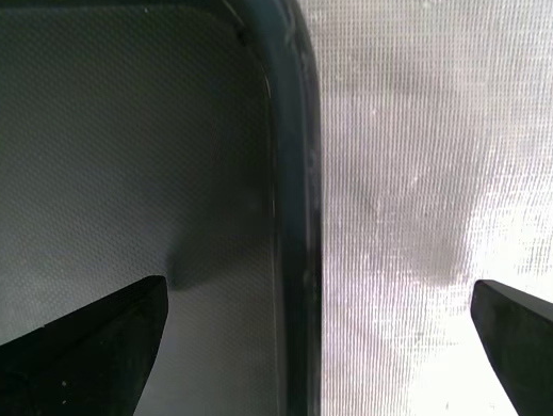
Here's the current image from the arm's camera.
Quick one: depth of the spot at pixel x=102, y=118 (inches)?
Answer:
around 4.0 in
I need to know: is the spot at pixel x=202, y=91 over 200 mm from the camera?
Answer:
no
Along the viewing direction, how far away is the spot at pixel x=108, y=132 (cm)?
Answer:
around 10.2 cm
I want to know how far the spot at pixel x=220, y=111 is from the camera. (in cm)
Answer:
around 10.0 cm
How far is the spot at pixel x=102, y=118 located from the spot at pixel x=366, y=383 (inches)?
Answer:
around 4.1 in
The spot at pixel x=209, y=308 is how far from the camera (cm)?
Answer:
around 11.6 cm
